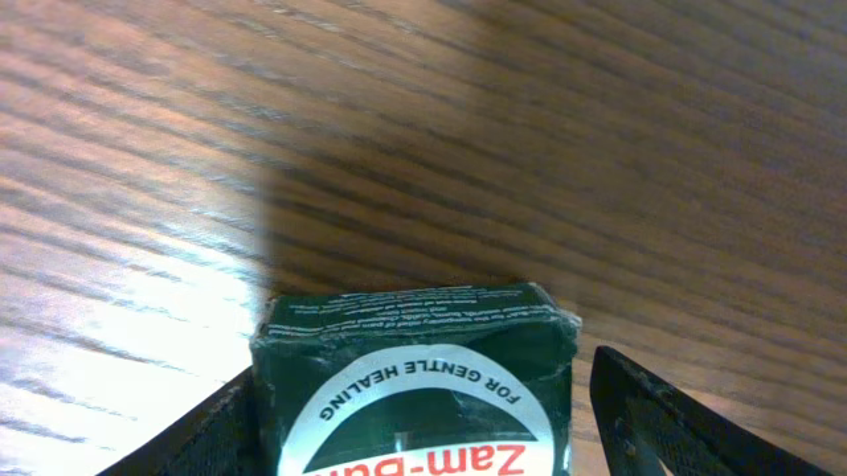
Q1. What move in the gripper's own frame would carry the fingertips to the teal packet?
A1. Left by 0.1cm, then up by 1.6cm, then back by 1.3cm.

